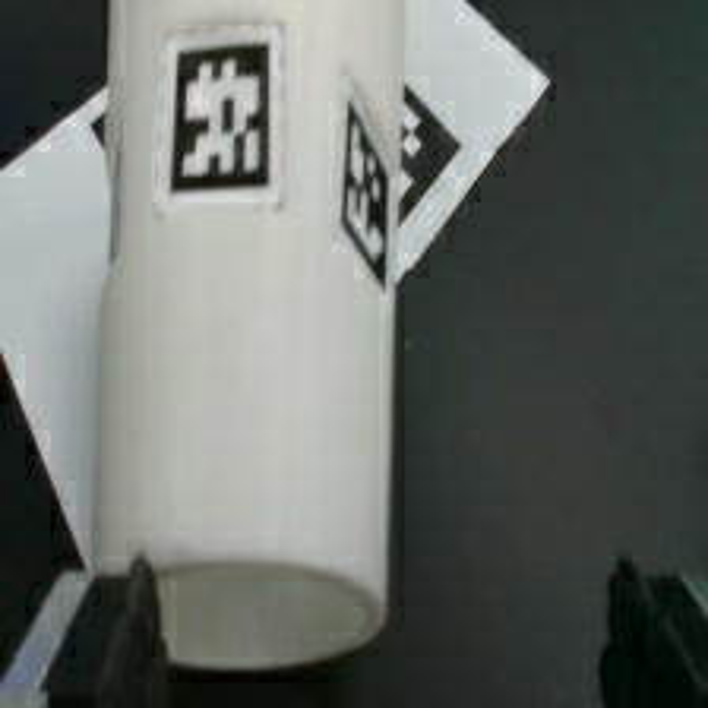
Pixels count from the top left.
Report the point-to-point distance between the point at 482,273 and the point at 244,497. [centimeters] Just the number. -> 12.4
Taking depth into account, what's the distance between the point at 564,655 and the point at 624,333? [centimeters] Just the number. -> 7.5
how far away is the point at 421,143 from the camera in this shot
[centimeters] Just the number. -> 21.0
distance from camera to the point at 564,655? [centimeters] Just the number. -> 14.0
How far away does the point at 482,273 sit from the point where this was shot? [centimeters] Just the number. -> 18.7
